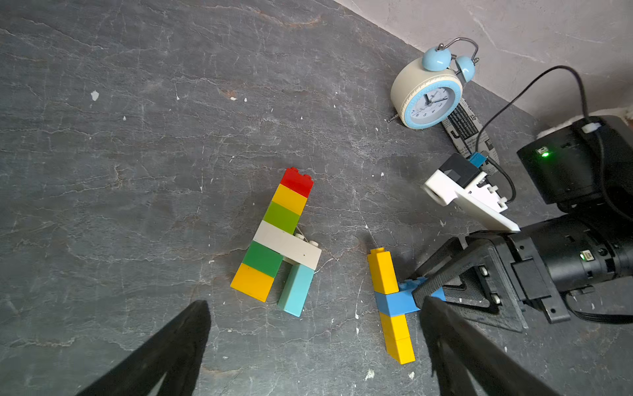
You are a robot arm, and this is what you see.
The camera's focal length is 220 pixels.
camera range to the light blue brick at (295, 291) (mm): 195
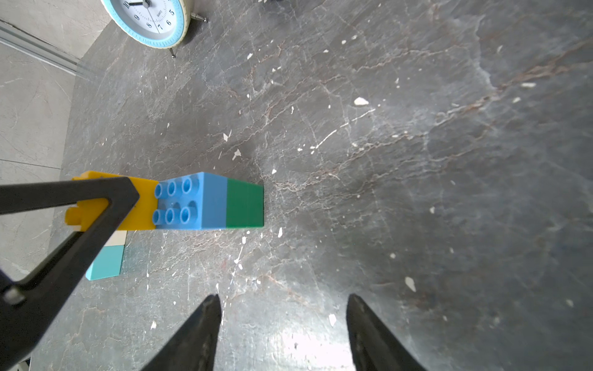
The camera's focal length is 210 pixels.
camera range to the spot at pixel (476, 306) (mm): 96
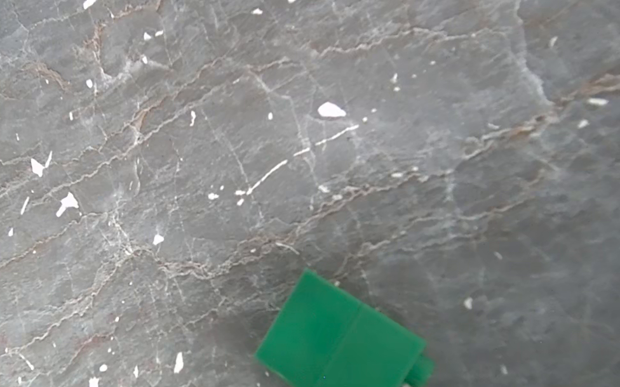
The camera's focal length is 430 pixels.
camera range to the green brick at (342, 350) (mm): 131
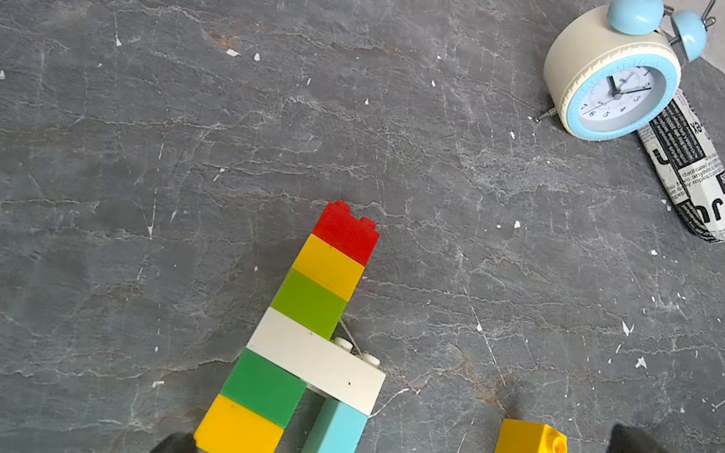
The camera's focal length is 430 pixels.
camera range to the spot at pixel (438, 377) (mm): 248
